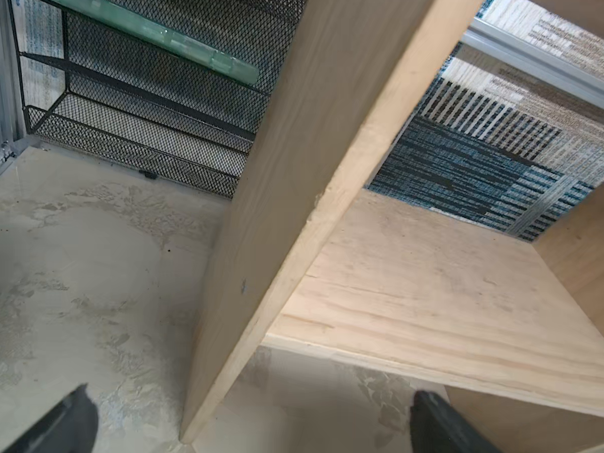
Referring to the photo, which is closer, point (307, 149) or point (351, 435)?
point (307, 149)

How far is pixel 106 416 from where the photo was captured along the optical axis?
0.322 m

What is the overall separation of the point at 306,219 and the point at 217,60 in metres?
0.268

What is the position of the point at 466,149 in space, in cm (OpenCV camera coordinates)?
(28.3, -12.8, 63.8)

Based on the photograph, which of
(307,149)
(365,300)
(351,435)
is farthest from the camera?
(351,435)

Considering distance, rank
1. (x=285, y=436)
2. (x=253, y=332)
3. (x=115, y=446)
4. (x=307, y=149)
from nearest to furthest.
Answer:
(x=307, y=149), (x=253, y=332), (x=115, y=446), (x=285, y=436)

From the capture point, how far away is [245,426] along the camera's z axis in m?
0.379

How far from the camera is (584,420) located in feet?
1.279

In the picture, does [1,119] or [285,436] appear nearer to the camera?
[285,436]

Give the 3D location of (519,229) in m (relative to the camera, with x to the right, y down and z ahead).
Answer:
(0.439, 0.004, 0.768)

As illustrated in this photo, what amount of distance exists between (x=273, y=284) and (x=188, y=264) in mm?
344

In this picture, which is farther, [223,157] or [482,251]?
[223,157]

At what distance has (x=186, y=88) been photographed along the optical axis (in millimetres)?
505

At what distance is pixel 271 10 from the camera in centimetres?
44.3

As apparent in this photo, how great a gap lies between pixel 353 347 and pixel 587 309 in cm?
31.7

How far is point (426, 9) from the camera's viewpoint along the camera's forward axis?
107 millimetres

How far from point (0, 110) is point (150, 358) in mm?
451

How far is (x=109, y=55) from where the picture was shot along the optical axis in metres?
0.463

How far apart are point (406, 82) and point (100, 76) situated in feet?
1.718

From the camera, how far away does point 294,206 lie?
0.182m

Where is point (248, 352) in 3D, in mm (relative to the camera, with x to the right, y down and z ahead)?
(-38, 79, 227)

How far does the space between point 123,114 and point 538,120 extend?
68.2 centimetres

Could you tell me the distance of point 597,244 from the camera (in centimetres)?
41.7
